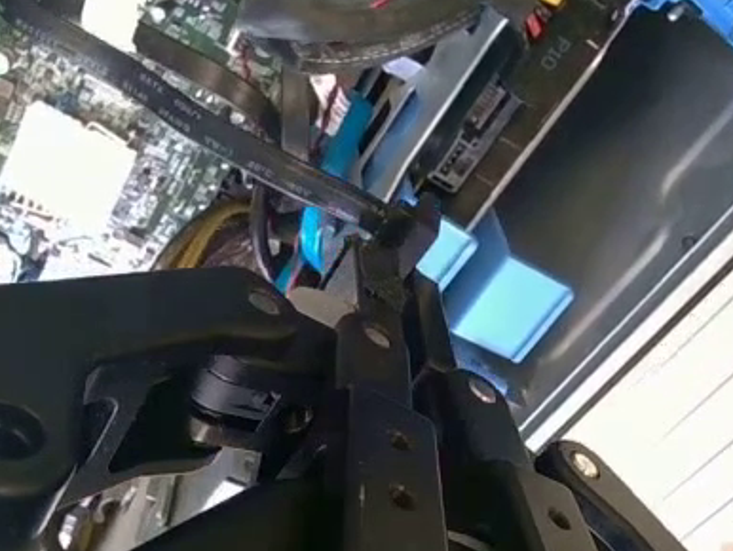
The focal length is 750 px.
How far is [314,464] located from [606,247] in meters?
0.150

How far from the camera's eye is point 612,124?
24.6 centimetres

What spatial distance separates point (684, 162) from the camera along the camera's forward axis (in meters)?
0.208

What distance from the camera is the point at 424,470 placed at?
8.8 cm

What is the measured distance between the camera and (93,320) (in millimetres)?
89

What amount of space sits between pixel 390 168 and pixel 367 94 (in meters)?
0.051

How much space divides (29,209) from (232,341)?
253 millimetres

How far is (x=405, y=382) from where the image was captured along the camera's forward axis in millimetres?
111

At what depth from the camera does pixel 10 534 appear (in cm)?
6.6

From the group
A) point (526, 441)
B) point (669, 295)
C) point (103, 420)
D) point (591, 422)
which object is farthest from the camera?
point (591, 422)

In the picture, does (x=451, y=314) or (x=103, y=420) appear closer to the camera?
(x=103, y=420)

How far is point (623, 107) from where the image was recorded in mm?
245

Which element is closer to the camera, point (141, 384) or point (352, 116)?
point (141, 384)

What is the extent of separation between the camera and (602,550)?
0.339 ft

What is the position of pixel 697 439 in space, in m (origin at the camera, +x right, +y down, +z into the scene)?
(0.195, 0.097, 0.438)

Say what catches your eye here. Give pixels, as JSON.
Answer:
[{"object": "flat black disk wire", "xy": [173, 107]}]

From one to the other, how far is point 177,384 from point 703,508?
459 mm

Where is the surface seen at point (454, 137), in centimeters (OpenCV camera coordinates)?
(2.0, -3.2, 17.7)
